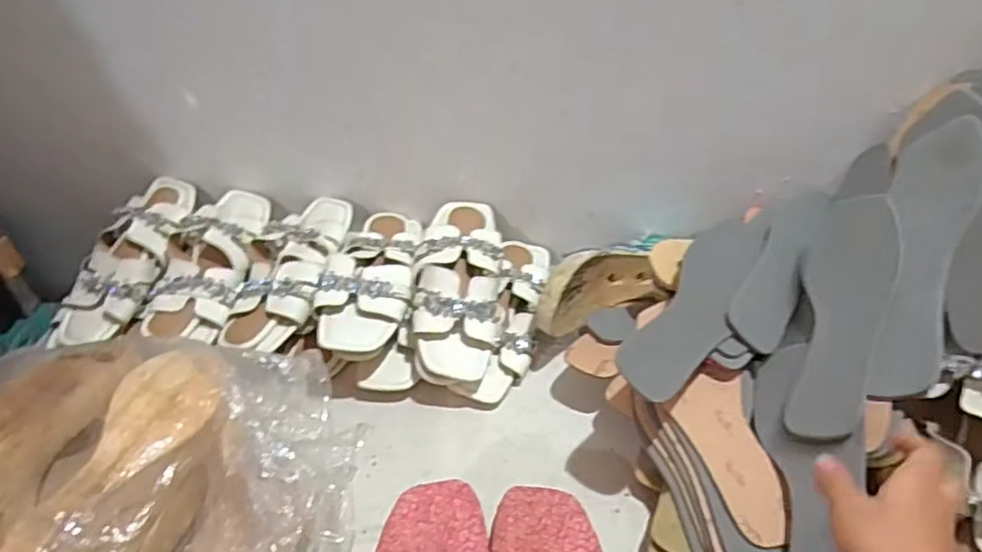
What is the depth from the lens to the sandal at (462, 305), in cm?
75.5
